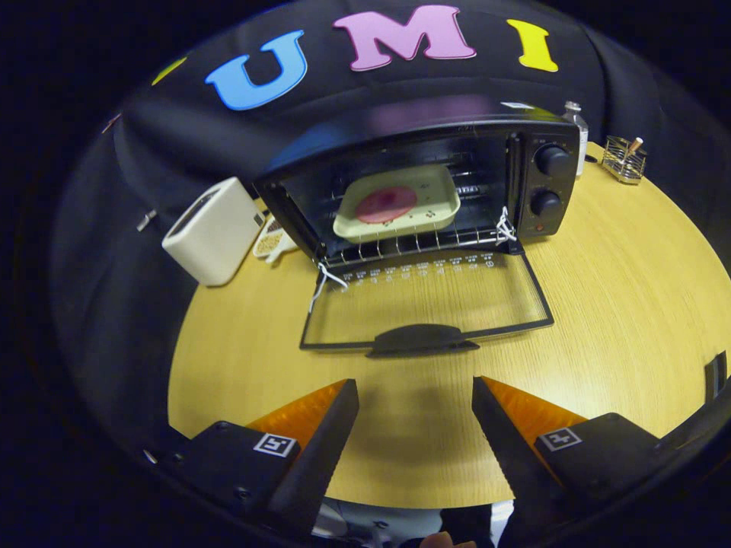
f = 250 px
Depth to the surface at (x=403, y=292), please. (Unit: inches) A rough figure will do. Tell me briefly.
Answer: The surface at (x=403, y=292) is at a depth of 12in.
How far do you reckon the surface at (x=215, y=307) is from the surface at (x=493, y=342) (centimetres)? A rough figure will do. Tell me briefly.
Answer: The straight-line distance between the surface at (x=215, y=307) and the surface at (x=493, y=342) is 51cm.
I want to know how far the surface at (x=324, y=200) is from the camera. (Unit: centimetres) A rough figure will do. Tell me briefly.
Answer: From the lens, the surface at (x=324, y=200) is about 37cm away.
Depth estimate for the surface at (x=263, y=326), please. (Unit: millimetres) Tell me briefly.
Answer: The camera is separated from the surface at (x=263, y=326) by 368mm.
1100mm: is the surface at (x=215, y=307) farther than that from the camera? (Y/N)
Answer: N
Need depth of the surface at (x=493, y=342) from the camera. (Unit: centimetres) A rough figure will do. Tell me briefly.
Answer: The camera sees the surface at (x=493, y=342) at a depth of 23cm.
